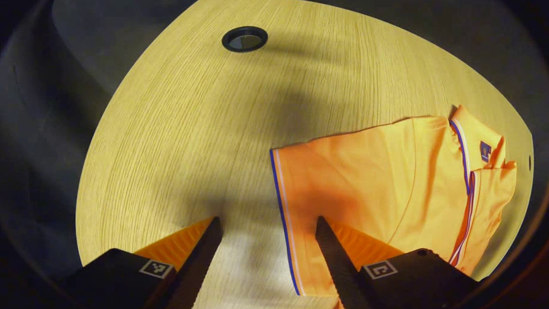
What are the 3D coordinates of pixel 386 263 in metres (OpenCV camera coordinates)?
(0.059, 0.066, 0.073)

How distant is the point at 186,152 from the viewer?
0.611ft

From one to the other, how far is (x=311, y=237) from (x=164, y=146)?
0.609ft

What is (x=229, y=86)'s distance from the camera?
0.661ft

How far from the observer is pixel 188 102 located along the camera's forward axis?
0.198m

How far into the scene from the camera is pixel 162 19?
0.885 ft

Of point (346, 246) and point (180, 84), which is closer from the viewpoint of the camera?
point (346, 246)

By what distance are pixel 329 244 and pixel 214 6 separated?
40.4 cm

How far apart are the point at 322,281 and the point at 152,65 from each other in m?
0.372

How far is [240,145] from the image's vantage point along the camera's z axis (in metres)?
0.188

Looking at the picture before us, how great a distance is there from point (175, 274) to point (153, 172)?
146 mm

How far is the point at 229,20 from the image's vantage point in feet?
0.728

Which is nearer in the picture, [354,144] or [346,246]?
[346,246]

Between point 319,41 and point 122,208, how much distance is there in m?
0.353

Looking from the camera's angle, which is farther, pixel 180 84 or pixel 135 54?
pixel 135 54

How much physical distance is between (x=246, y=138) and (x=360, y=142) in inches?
4.58

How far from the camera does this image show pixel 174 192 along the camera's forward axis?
0.586ft

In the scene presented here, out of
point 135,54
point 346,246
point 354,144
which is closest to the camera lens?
point 346,246

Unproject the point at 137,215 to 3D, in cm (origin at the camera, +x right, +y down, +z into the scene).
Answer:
(-15.8, 8.4, 17.3)

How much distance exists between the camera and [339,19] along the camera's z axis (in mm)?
218

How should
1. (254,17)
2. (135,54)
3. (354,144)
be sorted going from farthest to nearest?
(135,54), (254,17), (354,144)

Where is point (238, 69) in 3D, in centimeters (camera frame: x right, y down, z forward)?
(-4.3, -11.5, 20.6)

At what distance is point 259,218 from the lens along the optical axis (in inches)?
6.86
